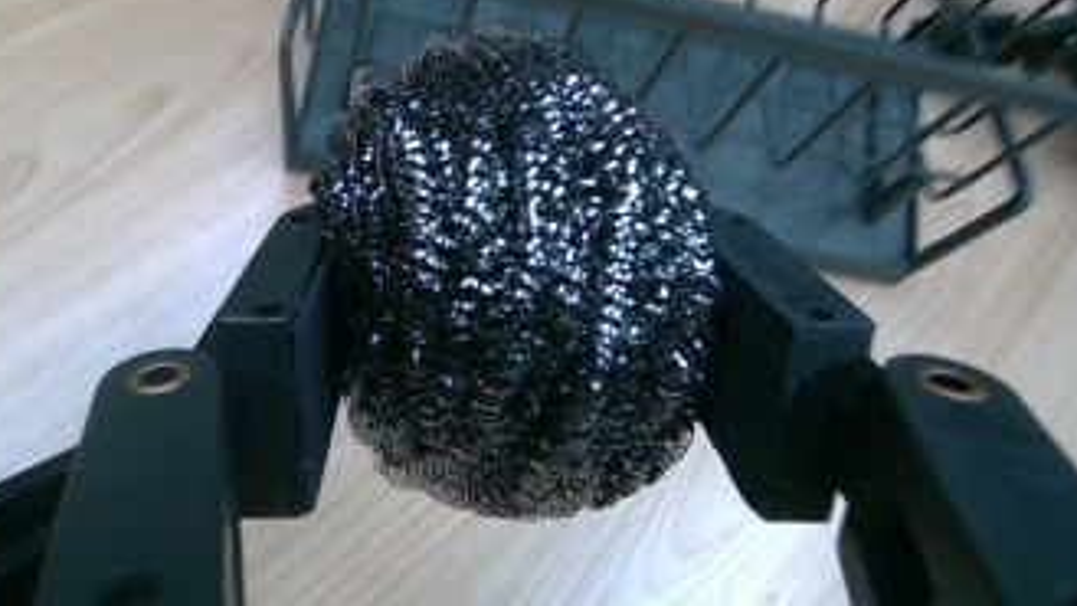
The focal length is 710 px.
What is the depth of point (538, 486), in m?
0.079
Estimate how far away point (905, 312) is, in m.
0.265
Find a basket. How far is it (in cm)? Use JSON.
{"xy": [869, 40], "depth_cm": 17.4}
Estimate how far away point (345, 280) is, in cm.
8.3
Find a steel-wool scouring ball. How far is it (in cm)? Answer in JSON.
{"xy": [509, 194], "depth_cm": 7.6}
